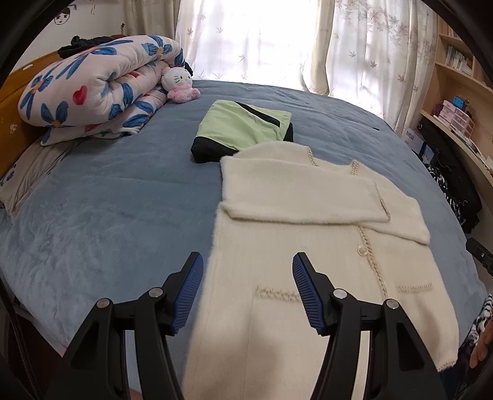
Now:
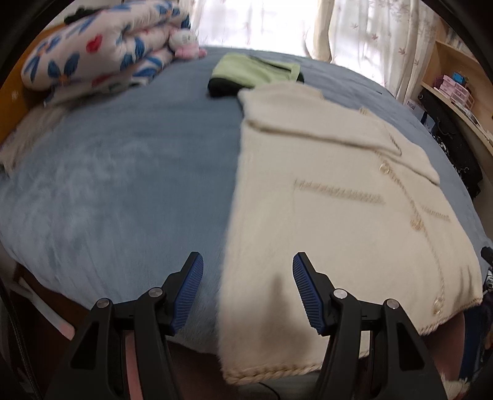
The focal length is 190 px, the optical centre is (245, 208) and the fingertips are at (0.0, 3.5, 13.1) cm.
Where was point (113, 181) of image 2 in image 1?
[102, 271]
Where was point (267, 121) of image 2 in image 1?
[242, 208]
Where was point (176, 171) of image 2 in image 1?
[153, 270]
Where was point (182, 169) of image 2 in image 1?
[158, 268]
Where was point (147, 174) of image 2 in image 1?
[129, 269]
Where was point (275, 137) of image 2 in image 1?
[248, 227]
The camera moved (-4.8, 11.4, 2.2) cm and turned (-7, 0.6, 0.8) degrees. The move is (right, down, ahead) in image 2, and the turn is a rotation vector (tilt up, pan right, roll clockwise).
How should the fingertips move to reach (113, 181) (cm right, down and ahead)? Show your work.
In image 1: (102, 271)
Lens distortion: too large to triangulate
Depth by eye: about 21.5 cm
Right of the camera: about -18.2 cm
Down from the camera: about -3.7 cm
From the fingertips = (right, down, depth) - fingertips = (-18.2, -3.7, 21.5) - (0.0, 3.5, 13.1) = (-18.2, -7.2, 8.4) cm
Would the fingertips close on that exact spot? no
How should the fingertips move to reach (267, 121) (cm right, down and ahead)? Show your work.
In image 1: (242, 208)
Lens distortion: too large to triangulate
Depth by eye: about 31.5 cm
Right of the camera: about 4.0 cm
Down from the camera: about -15.6 cm
From the fingertips = (right, down, depth) - fingertips = (4.0, -15.6, 31.5) - (0.0, 3.5, 13.1) = (4.0, -19.1, 18.4) cm
Would the fingertips close on that exact spot? no
